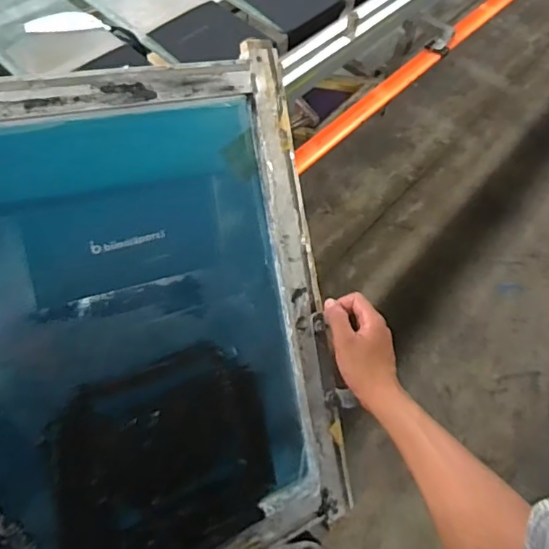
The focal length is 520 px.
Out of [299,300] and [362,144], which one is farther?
[362,144]

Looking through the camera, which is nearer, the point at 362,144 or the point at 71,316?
the point at 71,316

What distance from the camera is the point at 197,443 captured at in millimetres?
602

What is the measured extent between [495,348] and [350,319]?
1.003 m

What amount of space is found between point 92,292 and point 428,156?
1442 mm

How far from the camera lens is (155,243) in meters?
0.571

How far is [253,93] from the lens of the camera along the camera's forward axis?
561 mm

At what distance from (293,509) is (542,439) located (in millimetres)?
951

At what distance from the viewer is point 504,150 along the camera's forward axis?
1743mm

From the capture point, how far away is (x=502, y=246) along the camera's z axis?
5.166 ft

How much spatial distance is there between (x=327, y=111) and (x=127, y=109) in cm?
115.6

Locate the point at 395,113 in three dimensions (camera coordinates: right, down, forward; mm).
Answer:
(435, -582, 1787)

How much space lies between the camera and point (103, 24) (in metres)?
0.975

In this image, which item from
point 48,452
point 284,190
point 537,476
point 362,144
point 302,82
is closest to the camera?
point 48,452

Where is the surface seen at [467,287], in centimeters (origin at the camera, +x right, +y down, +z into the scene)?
(56.4, 2.9, 153.2)

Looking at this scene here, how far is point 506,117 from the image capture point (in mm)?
1810

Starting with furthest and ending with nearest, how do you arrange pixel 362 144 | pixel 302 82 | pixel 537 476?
pixel 362 144 → pixel 537 476 → pixel 302 82

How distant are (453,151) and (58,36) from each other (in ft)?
4.291

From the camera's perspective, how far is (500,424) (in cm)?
137.3

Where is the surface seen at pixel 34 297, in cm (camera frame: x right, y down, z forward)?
(-22.3, 1.5, 52.0)

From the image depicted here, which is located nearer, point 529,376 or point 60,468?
point 60,468

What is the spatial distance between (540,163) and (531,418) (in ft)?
2.775

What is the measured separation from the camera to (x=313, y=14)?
1.031m
